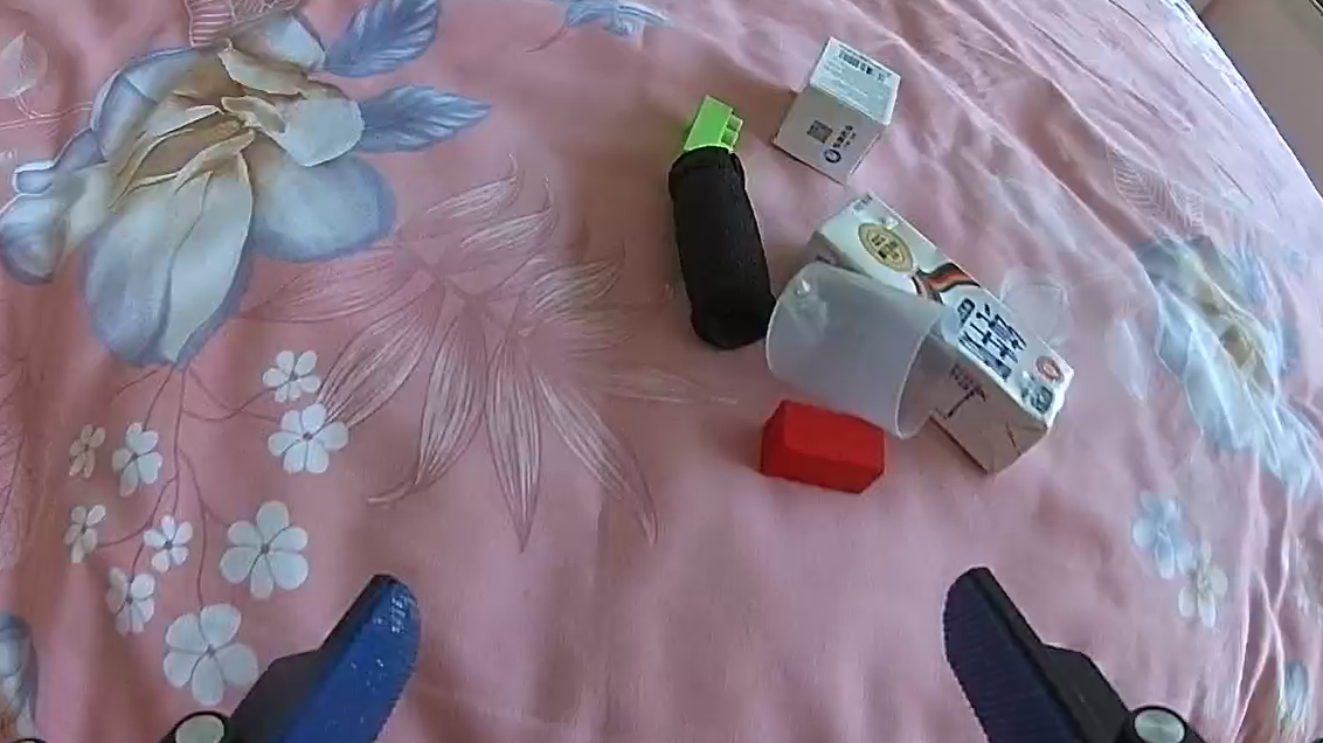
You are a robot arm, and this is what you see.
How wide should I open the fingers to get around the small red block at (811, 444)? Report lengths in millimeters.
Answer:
About 26 mm.
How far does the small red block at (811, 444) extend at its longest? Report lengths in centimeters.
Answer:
About 4.4 cm.
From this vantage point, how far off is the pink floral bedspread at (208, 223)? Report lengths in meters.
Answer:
About 0.226 m.
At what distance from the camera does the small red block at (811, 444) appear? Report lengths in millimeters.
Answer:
About 237 mm.
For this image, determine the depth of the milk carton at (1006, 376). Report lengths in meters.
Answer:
About 0.252 m.
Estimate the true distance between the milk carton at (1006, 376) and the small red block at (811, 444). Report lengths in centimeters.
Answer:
About 8.4 cm.
